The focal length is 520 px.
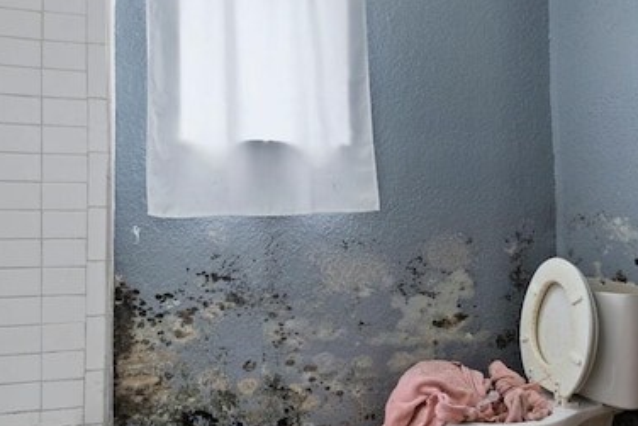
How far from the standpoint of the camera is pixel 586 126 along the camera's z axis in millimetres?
1695

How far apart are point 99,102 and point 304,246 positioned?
708 mm

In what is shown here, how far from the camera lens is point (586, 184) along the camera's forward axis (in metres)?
1.69

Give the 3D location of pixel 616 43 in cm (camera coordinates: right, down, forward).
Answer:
(95, -54, 155)

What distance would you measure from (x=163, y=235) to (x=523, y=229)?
1229 mm

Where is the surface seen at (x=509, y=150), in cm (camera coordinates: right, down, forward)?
(71, -23, 184)

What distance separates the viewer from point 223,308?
5.45ft

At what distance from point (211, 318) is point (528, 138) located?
1.28 metres

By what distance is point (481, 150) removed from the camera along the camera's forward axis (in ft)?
5.97

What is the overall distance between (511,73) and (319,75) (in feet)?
2.39

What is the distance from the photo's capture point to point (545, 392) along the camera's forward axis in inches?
56.2

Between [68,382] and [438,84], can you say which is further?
[438,84]

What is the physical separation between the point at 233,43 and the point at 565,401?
1.42 meters

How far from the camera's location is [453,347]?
1769 millimetres

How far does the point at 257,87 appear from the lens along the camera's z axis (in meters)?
1.65

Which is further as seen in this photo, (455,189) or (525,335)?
(455,189)

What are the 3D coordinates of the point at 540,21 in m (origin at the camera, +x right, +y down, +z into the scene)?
(0.84, -0.73, 1.89)

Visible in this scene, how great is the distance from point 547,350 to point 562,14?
122 centimetres

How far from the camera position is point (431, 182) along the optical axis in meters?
1.78

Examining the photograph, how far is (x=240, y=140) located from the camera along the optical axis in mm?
1627

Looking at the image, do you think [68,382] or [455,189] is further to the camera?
[455,189]
